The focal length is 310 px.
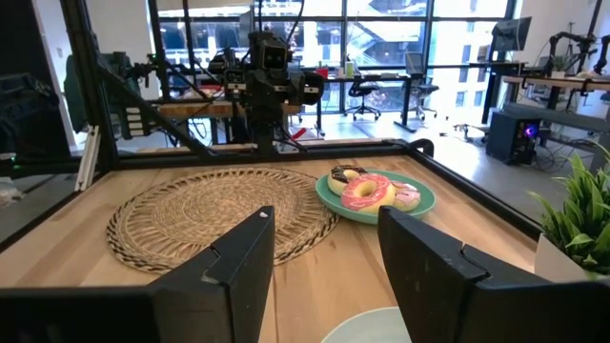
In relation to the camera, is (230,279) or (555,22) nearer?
(230,279)

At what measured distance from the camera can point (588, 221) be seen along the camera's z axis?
0.855 feet

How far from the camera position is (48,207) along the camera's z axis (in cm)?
53.1

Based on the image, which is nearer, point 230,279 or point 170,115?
point 230,279

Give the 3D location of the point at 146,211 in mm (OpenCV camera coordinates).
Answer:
(-260, 68, 512)

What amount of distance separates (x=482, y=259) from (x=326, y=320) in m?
0.266

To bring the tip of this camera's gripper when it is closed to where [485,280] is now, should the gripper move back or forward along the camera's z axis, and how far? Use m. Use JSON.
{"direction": "back", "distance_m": 0.051}

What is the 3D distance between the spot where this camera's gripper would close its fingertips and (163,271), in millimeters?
334

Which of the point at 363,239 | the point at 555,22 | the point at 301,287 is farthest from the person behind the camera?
the point at 555,22

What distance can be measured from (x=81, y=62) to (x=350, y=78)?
12.277 ft

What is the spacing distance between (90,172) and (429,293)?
2.431ft

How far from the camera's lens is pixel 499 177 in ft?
8.617

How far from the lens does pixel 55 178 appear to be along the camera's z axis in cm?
66.3

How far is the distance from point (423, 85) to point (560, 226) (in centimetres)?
438.0

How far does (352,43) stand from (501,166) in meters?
2.379

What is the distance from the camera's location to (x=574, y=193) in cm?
27.7

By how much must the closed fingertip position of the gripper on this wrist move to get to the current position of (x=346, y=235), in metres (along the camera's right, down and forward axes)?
(0.051, 0.075, 0.337)

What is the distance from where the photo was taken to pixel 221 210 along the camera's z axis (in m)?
0.520

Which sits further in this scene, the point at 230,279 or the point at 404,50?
the point at 404,50

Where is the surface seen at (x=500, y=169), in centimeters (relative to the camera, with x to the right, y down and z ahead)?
(180.6, -1.5, 282.2)

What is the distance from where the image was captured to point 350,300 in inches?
12.86

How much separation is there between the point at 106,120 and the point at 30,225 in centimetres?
28.0

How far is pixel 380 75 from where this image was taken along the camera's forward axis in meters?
4.143

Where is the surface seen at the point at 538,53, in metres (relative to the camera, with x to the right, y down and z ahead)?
(2.667, -1.325, 3.479)

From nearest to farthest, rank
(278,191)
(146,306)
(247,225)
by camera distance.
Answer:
1. (146,306)
2. (247,225)
3. (278,191)

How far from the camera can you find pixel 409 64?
4167 millimetres

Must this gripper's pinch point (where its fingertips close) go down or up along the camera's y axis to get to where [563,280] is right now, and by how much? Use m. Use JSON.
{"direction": "down", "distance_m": 0.084}
